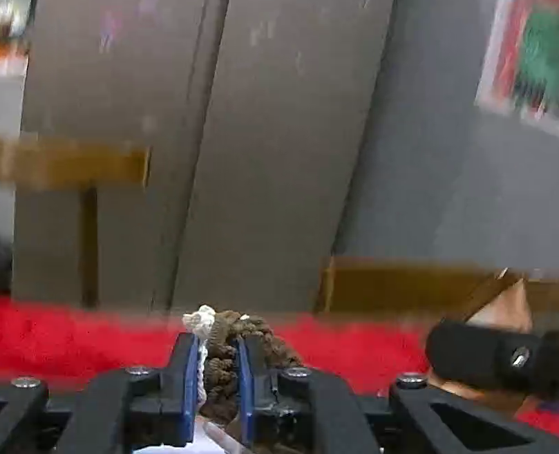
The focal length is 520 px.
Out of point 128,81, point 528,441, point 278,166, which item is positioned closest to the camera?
point 528,441

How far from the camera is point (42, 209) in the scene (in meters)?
1.201

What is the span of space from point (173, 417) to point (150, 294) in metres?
1.359

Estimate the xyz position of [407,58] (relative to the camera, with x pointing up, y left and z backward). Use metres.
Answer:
(0.477, -0.373, -1.398)

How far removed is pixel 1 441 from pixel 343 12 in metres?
1.384

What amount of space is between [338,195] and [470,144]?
44.7 cm

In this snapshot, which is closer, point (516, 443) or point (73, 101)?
point (516, 443)

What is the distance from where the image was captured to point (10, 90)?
53.98 inches

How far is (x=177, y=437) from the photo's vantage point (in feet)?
0.304

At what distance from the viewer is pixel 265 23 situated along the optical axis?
1.228 meters

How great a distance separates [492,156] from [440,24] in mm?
418

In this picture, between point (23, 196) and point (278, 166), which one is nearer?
point (23, 196)

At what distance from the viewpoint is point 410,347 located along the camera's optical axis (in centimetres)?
47.5

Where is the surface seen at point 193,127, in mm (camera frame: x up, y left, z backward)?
(250, 214, -1267)

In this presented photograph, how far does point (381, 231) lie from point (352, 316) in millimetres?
880

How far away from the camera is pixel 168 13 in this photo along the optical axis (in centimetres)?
113.1

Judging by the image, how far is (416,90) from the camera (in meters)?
1.368

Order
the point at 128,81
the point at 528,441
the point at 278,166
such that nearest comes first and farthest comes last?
the point at 528,441
the point at 128,81
the point at 278,166

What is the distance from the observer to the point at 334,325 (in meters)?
0.509

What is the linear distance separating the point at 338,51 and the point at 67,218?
0.836 m

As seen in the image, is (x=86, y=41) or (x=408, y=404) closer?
(x=408, y=404)

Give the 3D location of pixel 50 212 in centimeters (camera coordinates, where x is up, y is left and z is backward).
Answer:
(3.7, 57.3, -120.9)

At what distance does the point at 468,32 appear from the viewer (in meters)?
1.193
